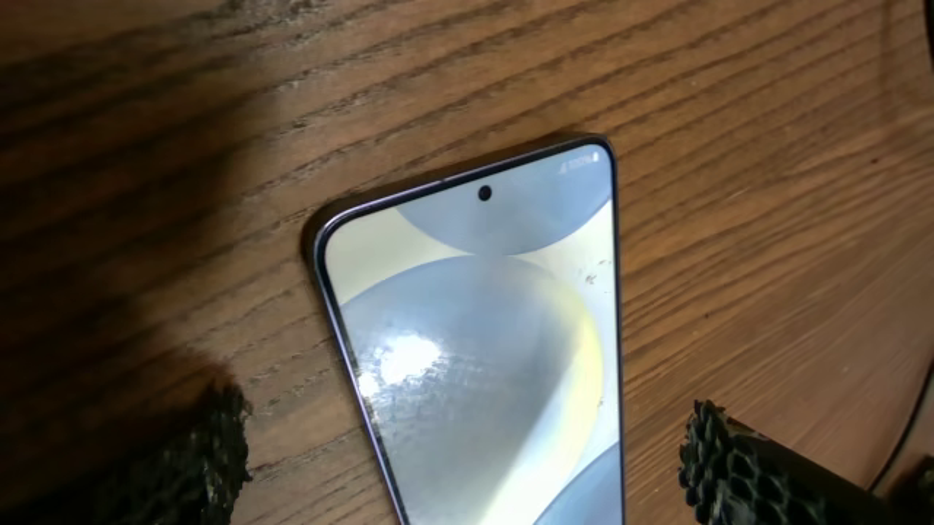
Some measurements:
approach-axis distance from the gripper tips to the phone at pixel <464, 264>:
2.2 cm.
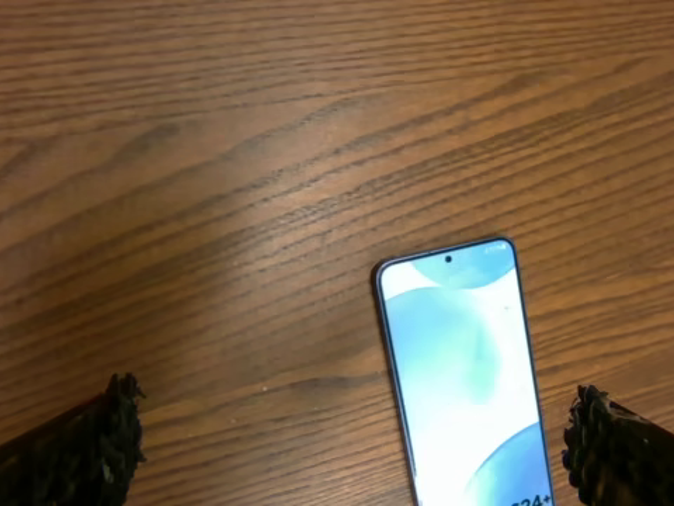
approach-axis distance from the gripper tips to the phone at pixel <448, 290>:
12.1 cm.
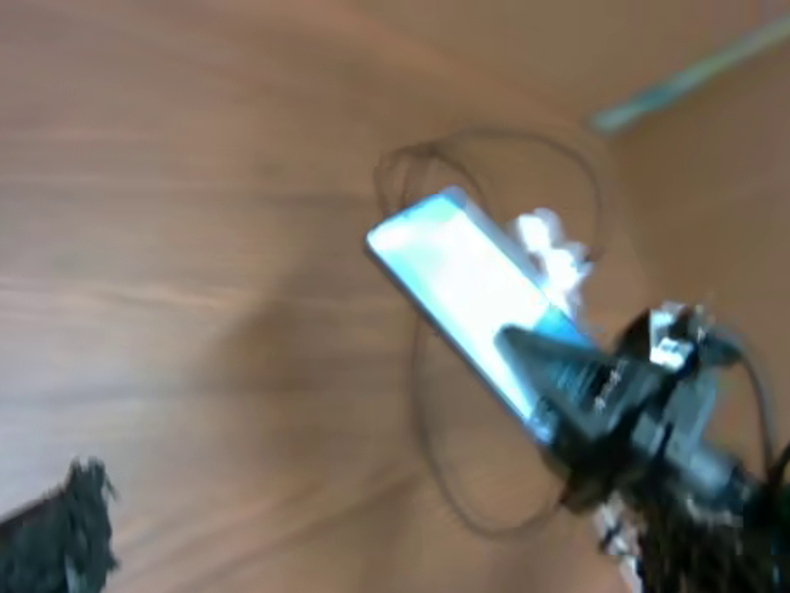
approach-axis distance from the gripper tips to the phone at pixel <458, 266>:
25.1 cm.
